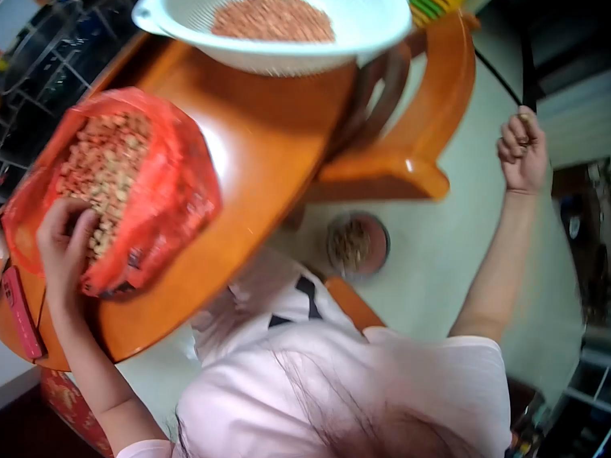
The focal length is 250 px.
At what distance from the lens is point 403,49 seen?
1.183ft

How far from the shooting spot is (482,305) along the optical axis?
27.5 cm

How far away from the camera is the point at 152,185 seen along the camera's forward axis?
0.20 meters

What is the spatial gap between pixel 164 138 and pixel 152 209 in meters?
0.07

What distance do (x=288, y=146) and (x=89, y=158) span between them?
0.26 metres

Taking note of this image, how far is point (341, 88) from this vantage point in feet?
0.91

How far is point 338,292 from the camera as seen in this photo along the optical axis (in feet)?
2.03

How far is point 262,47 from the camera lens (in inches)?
7.27

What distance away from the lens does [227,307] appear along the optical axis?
529 mm

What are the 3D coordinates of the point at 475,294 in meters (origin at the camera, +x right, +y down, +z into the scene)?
(0.256, 0.094, 0.294)

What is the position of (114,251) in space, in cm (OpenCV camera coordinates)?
(-19.3, 2.2, 19.5)

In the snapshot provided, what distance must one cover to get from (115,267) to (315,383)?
0.763ft

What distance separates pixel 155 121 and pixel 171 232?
11.9cm

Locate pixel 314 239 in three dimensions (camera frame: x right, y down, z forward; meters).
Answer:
(0.043, 0.055, 1.251)

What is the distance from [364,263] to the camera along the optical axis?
2.973ft

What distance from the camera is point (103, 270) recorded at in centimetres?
19.5
